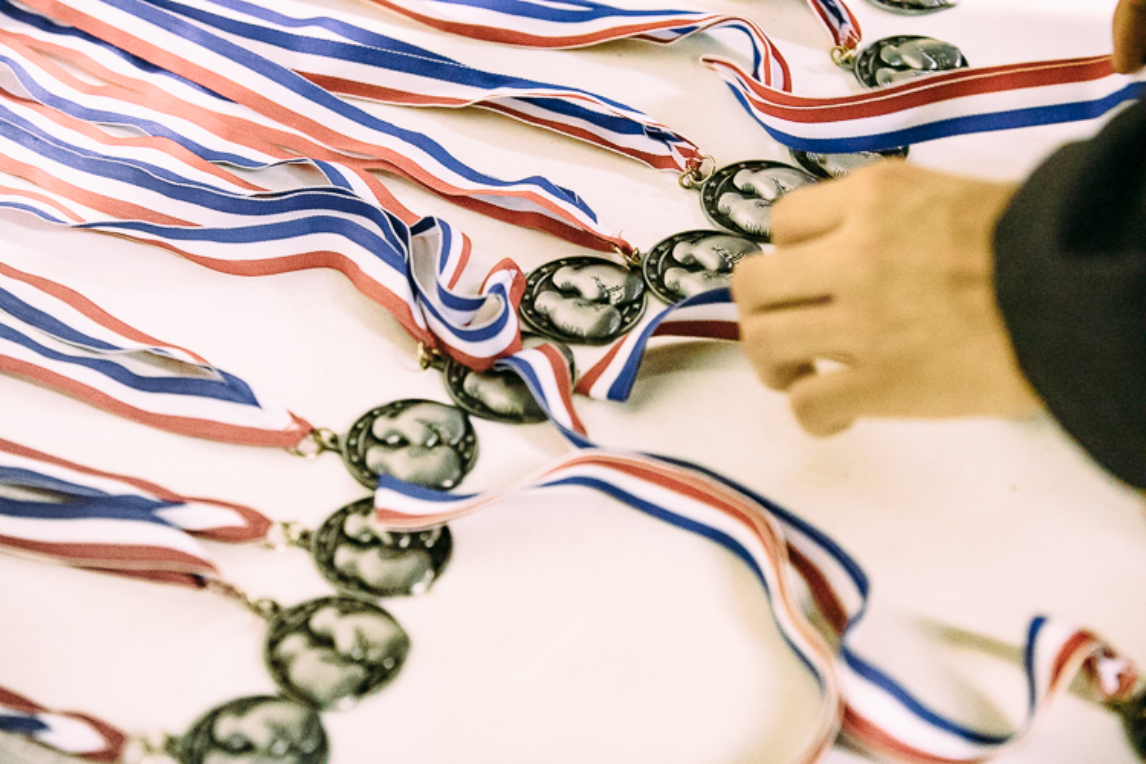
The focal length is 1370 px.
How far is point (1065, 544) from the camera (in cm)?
46.9
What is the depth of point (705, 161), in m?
0.598
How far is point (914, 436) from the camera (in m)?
0.493
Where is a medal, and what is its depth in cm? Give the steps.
Location: (375, 553)
Edges: (291, 540), (445, 564)
Apparent size = √((445 − 291)² + (564 − 540)²) = 156 px
Real size ≈ 5.4 cm
Distance from the camera = focal length × real size ÷ apparent size = 1370 × 5.4 ÷ 156 = 47.4 cm
